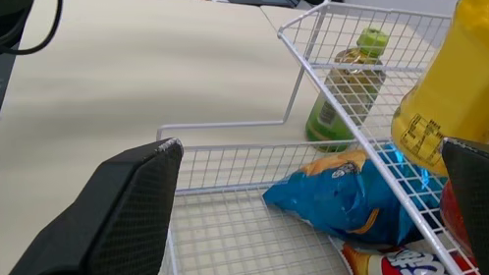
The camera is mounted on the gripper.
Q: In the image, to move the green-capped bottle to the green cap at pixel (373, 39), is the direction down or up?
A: Up
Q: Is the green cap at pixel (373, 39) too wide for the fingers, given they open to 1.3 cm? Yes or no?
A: Yes
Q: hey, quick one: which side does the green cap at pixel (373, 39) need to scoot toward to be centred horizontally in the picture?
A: Left
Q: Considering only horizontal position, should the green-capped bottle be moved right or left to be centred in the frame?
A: Left
